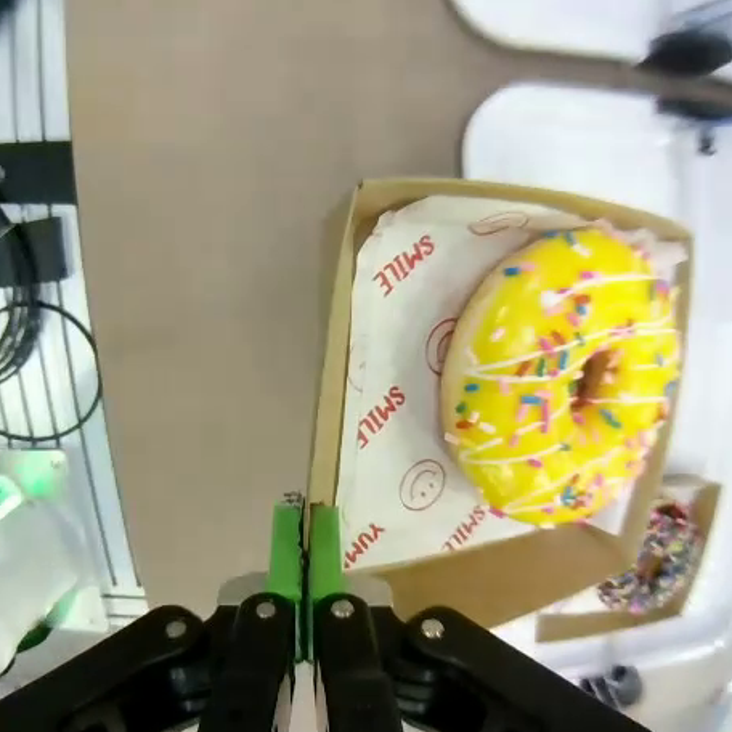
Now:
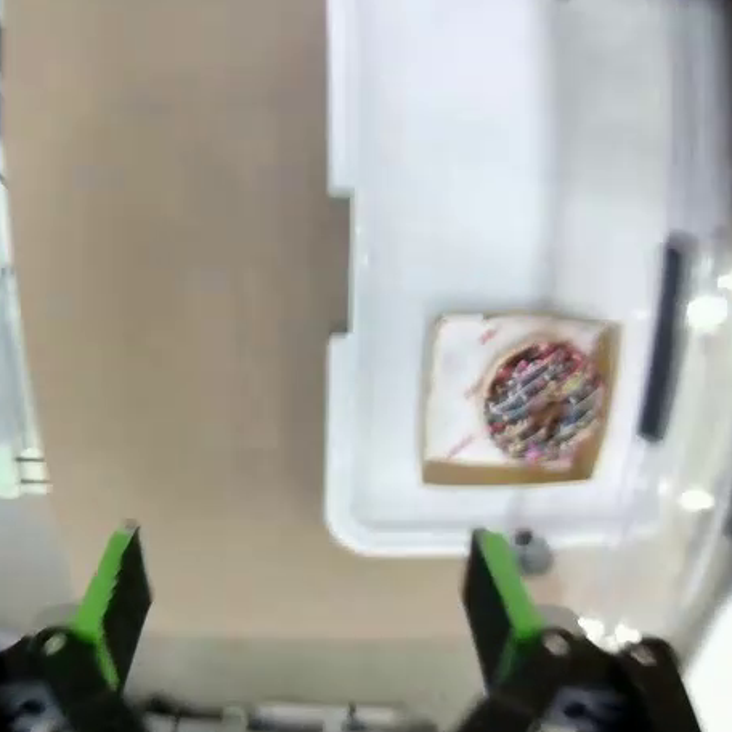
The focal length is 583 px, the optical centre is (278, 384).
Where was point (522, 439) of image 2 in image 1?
[627, 598]
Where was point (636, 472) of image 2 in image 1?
[718, 597]
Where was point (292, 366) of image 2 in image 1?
hidden
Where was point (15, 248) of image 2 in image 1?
[115, 434]
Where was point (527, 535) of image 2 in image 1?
[621, 670]
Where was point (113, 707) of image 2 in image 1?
on the gripper
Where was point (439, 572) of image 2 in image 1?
hidden
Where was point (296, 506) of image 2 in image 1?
hidden
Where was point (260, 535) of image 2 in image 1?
hidden
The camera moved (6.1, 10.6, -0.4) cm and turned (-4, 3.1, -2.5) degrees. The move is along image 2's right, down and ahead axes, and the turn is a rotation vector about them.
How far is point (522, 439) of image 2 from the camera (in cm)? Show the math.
Same point in image 1: (627, 598)
Lens distortion: too large to triangulate
Estimated depth ≈ 39.2 cm
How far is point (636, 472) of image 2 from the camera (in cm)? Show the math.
Same point in image 1: (718, 597)
Lens distortion: too large to triangulate
Estimated depth ≈ 43.1 cm
